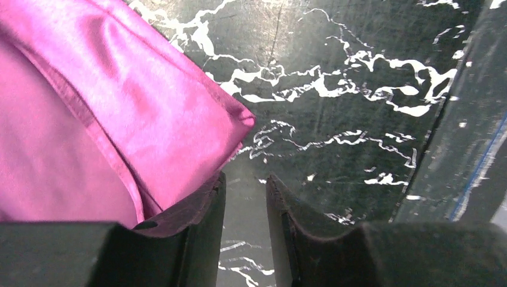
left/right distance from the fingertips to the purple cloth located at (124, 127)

7.8 centimeters to the left

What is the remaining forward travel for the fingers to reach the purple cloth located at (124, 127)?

3.3 centimeters

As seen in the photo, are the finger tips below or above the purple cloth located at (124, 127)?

below

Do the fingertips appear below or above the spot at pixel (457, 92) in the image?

below

